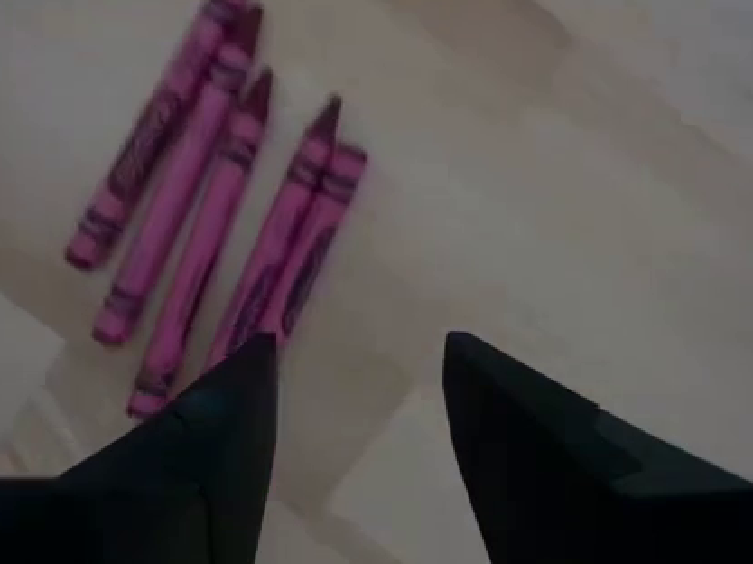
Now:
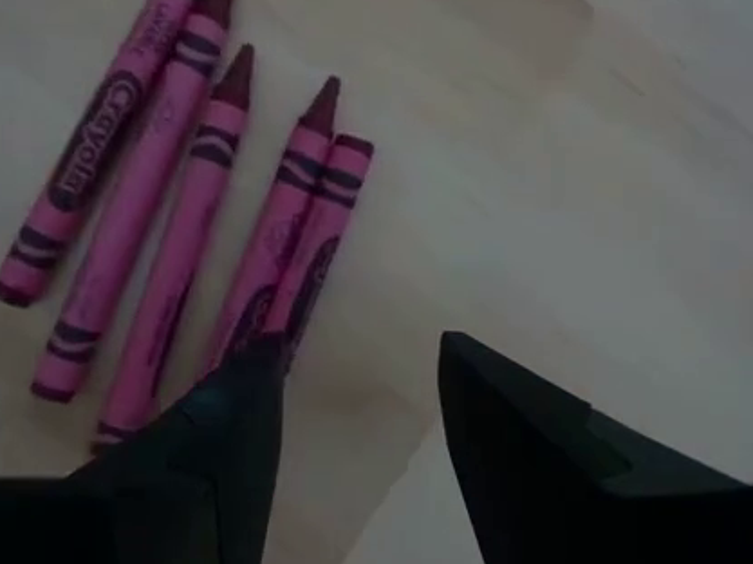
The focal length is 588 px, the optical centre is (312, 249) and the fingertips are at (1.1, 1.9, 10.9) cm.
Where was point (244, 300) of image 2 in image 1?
[256, 276]
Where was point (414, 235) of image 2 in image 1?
[401, 227]
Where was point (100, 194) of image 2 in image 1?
[148, 185]
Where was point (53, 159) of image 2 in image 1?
[112, 157]
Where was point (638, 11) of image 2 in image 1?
[616, 39]
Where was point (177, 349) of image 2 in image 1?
[203, 310]
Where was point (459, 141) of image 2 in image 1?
[444, 149]
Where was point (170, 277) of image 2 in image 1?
[198, 256]
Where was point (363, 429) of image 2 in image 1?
[356, 383]
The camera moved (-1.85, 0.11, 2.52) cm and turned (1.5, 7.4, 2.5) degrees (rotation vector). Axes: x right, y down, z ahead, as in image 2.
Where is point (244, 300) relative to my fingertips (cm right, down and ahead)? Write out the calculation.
Match in image 1: (256, 276)
Lens distortion: small
With the camera's turn undone = (256, 276) rotated by (-1.5, -7.4, -2.5) degrees = (179, 296)
Parallax in x = 179 − 244 = -65 px
Pixels from centre = 179 − 312 = -133 px
Depth = (focal length × move right − pixels from centre × move ahead) / parallax = (588 × (-1.85) − (-133) × 2.52) / (-65) = (-1087.8 − (-335.16)) / (-65) = -752.64 / (-65) = 11.6 cm
Right of the camera = (x − centre x) × depth / focal length = (244 − 312) × 11.6 / 588 = -1.3 cm
Down from the camera = (y − centre y) × depth / focal length = (300 − 249) × 11.6 / 588 = 1.0 cm
Offset = (right, down, depth) − fingertips = (-1.3, 1.0, 11.6) − (1.1, 1.9, 10.9) = (-2.4, -0.9, 0.7) cm
Would closing now pinch that exact spot? maybe
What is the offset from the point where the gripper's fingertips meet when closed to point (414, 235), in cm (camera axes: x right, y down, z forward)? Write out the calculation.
Match in image 1: (401, 227)
Lens distortion: small
With the camera's turn undone = (401, 227) rotated by (-1.5, -7.4, -2.5) degrees = (324, 240)
Parallax in x = 324 − 414 = -90 px
Pixels from centre = 324 − 312 = 12 px
Depth = (focal length × move right − pixels from centre × move ahead) / parallax = (588 × (-1.85) − 12 × 2.52) / (-90) = (-1087.8 − 30.24) / (-90) = -1118.04 / (-90) = 12.4 cm
Right of the camera = (x − centre x) × depth / focal length = (414 − 312) × 12.4 / 588 = 2.2 cm
Down from the camera = (y − centre y) × depth / focal length = (235 − 249) × 12.4 / 588 = -0.3 cm
Offset = (right, down, depth) − fingertips = (2.2, -0.3, 12.4) − (1.1, 1.9, 10.9) = (1.1, -2.2, 1.5) cm
Would closing now pinch that exact spot? no
